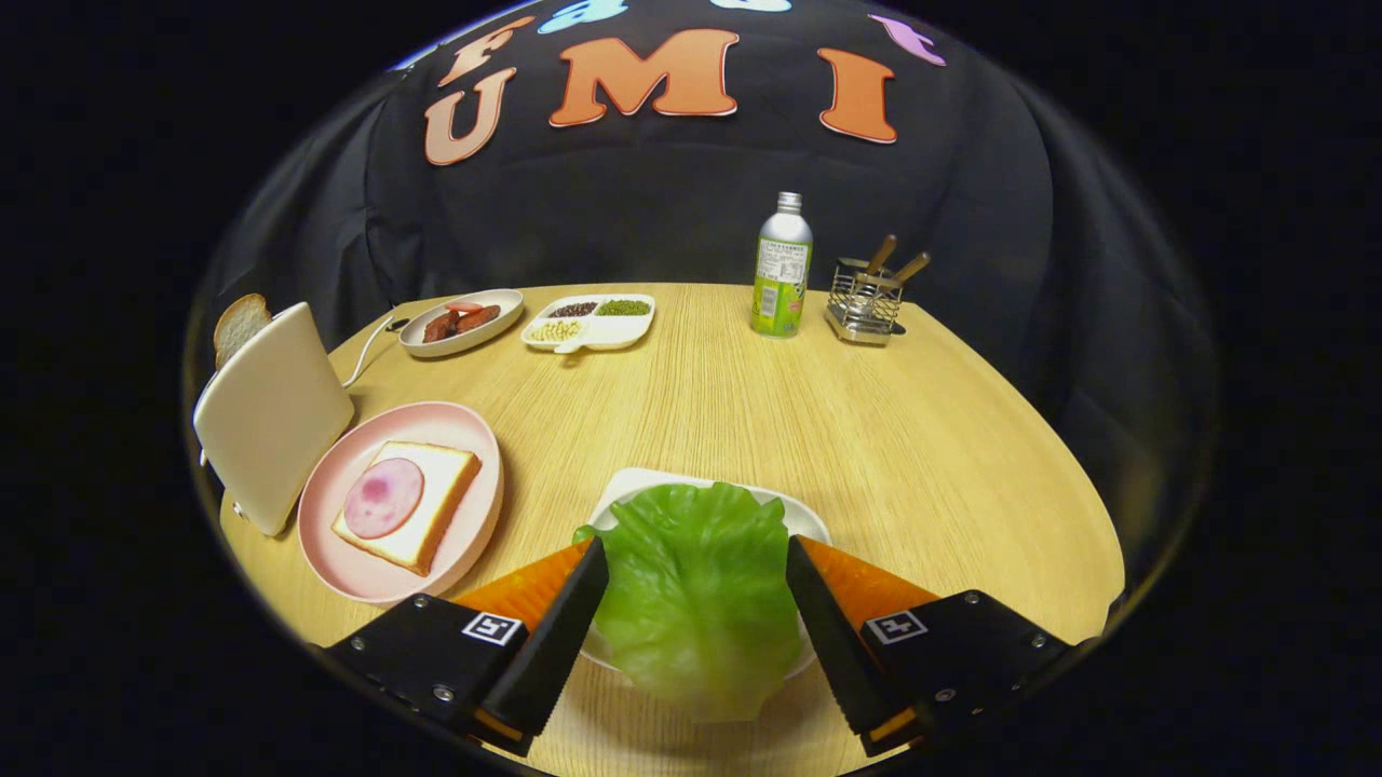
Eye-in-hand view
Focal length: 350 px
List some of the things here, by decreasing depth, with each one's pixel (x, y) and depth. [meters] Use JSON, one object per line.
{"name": "white plate", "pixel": [511, 302], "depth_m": 0.497}
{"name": "white divided plate", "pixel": [606, 332], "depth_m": 0.413}
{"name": "metal wire basket", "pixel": [862, 308], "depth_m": 0.410}
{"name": "green bottle", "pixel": [785, 243], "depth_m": 0.348}
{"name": "bread slice", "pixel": [448, 473], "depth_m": 0.198}
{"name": "white divided plate", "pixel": [798, 518], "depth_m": 0.192}

